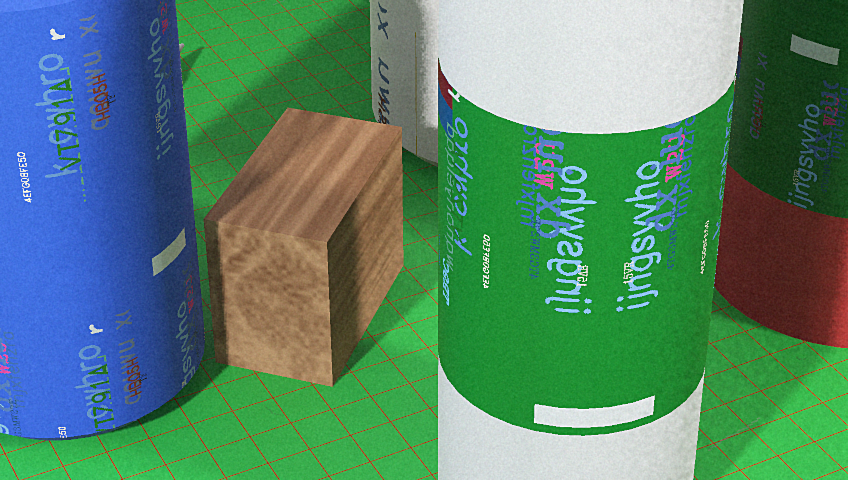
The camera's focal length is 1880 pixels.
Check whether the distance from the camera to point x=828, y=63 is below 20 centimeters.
Nope
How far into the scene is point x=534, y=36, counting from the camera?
Approx. 34.6 centimeters
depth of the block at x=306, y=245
Approx. 45.1 centimeters
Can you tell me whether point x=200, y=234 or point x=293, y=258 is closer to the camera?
Point x=293, y=258
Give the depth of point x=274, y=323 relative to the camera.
Approx. 46.9 centimeters
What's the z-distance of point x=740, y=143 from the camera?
Approx. 47.7 centimeters
